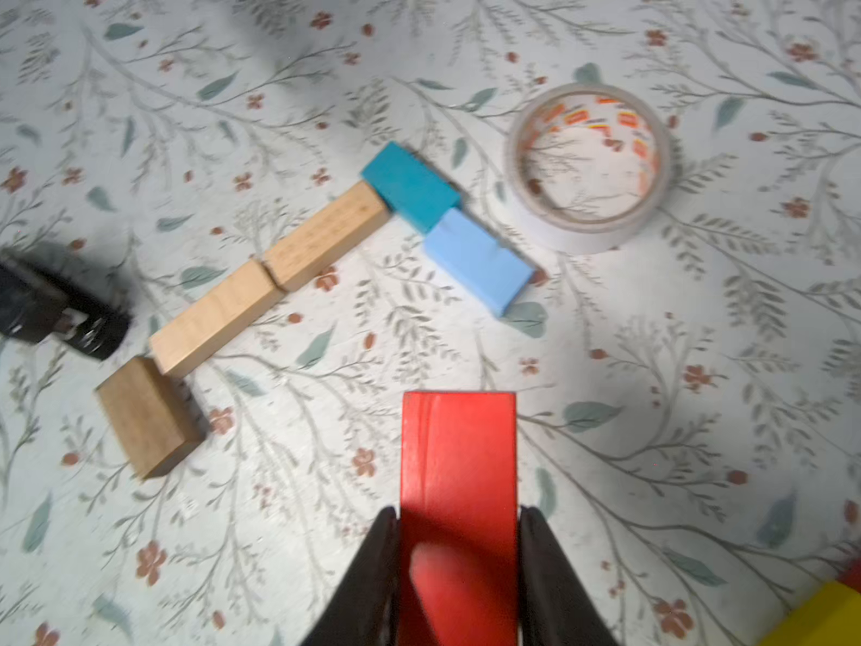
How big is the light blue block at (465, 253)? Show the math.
Actual size ~ 6.2 cm
Opposite edges: (433, 227), (517, 294)
Apparent size = sqrt((517 - 433)**2 + (294 - 227)**2) = 107 px
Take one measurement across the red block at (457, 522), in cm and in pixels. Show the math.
Actual size ~ 2.6 cm
Opposite edges: (401, 522), (516, 522)
Apparent size = 516 - 401 = 115 px
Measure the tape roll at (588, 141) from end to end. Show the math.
Actual size ~ 9.5 cm
Opposite edges: (588, 85), (588, 253)
Apparent size = 253 - 85 = 168 px
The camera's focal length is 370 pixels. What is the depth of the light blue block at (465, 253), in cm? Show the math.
Depth = focal length * actual size / apparent size = 370 * 6.2 / 107 = 21.4 cm
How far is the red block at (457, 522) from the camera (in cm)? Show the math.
Depth = focal length * actual size / apparent size = 370 * 2.6 / 115 = 8.4 cm
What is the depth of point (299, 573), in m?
0.188
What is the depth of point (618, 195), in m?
0.226
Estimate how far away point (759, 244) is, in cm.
21.0
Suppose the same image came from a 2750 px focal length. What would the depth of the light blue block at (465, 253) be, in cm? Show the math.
Depth = focal length * actual size / apparent size = 2750 * 6.2 / 107 = 159.3 cm
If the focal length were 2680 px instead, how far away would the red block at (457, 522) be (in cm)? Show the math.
Depth = focal length * actual size / apparent size = 2680 * 2.6 / 115 = 60.6 cm
